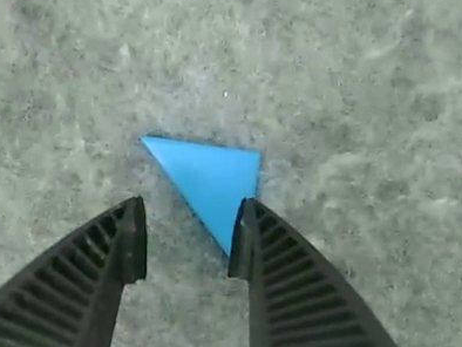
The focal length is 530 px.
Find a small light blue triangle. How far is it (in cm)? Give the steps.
Location: (209, 174)
Edges: (184, 197), (248, 150)
Apparent size = √((248 - 184)² + (197 - 150)²) = 79 px
Physical size ≈ 2.3 cm
Distance from the camera = focal length × physical size / apparent size = 530 × 2.3 / 79 = 15.4 cm
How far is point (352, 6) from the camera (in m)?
0.167
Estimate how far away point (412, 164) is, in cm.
16.5
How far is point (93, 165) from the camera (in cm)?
15.2
